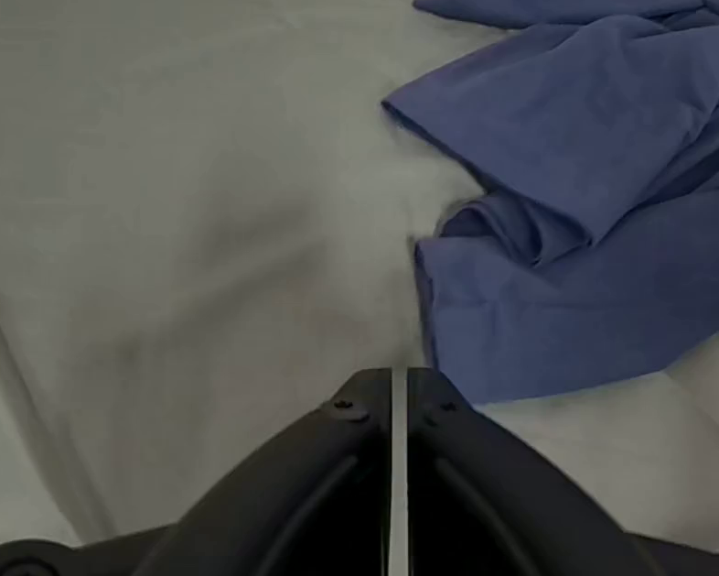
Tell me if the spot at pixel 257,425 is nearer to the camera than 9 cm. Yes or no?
no
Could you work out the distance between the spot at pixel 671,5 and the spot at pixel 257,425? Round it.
35 cm
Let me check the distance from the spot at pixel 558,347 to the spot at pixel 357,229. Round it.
10 cm
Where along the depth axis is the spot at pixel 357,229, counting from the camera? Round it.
22 cm
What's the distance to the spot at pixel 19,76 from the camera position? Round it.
21 cm
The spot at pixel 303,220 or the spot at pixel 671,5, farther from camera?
the spot at pixel 671,5
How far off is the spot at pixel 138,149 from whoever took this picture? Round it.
21 cm
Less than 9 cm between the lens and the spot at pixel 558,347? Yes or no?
no
